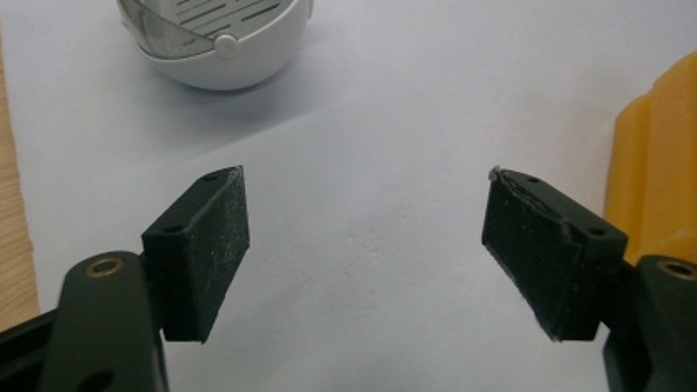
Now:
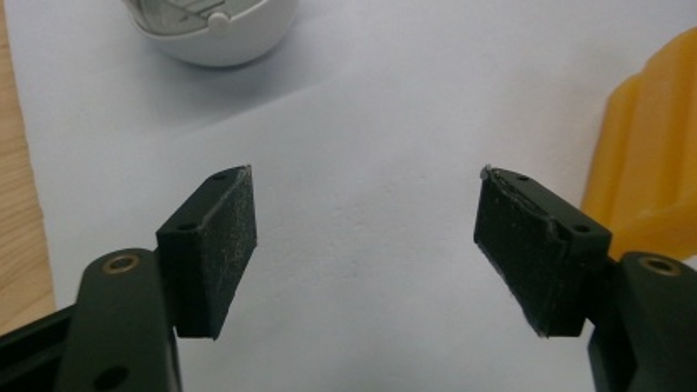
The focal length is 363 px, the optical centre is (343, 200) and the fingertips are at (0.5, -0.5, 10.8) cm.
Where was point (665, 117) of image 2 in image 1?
[687, 135]
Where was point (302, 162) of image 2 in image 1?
[311, 187]
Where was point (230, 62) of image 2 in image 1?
[235, 86]
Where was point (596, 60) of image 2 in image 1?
[600, 83]
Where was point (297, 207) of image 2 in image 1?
[307, 234]
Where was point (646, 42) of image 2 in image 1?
[646, 65]
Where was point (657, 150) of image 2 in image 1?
[684, 169]
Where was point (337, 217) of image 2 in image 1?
[350, 244]
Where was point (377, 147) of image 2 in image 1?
[388, 170]
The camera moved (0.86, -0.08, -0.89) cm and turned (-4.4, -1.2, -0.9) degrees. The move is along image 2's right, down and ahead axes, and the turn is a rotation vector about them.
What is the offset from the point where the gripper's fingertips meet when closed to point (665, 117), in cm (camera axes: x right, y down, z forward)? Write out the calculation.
Same point in image 1: (687, 135)
Lens distortion: small
Corrected for the turn = (687, 135) rotated by (4.4, 1.2, 0.9) degrees = (709, 110)
Shift in x = 709 - 665 = 44 px
Pixels from centre = 709 - 343 = 366 px
Depth = (focal length · move right - pixels from centre · move ahead) / shift = (363 · 0.86 - 366 · (-0.89)) / 44 = (312.18 - (-325.74)) / 44 = 637.92 / 44 = 14.5 cm
Right of the camera = (x - centre x) · depth / focal length = (665 - 343) · 14.5 / 363 = 12.9 cm
Down from the camera = (y - centre y) · depth / focal length = (117 - 200) · 14.5 / 363 = -3.3 cm
Offset = (right, down, depth) - fingertips = (12.9, -3.3, 14.5) - (0.5, -0.5, 10.8) = (12.4, -2.8, 3.7) cm
Would the fingertips close on that exact spot? no
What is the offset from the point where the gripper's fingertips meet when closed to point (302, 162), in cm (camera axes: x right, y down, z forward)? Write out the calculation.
Same point in image 1: (311, 187)
Lens distortion: small
Corrected for the turn = (311, 187) rotated by (4.4, 1.2, 0.9) degrees = (319, 159)
Shift in x = 319 - 302 = 17 px
Pixels from centre = 319 - 343 = -24 px
Depth = (focal length · move right - pixels from centre · move ahead) / shift = (363 · 0.86 - (-24) · (-0.89)) / 17 = (312.18 - 21.36) / 17 = 290.82 / 17 = 17.1 cm
Right of the camera = (x - centre x) · depth / focal length = (302 - 343) · 17.1 / 363 = -1.9 cm
Down from the camera = (y - centre y) · depth / focal length = (162 - 200) · 17.1 / 363 = -1.8 cm
Offset = (right, down, depth) - fingertips = (-1.9, -1.8, 17.1) - (0.5, -0.5, 10.8) = (-2.4, -1.3, 6.3) cm
Would the fingertips close on that exact spot? no
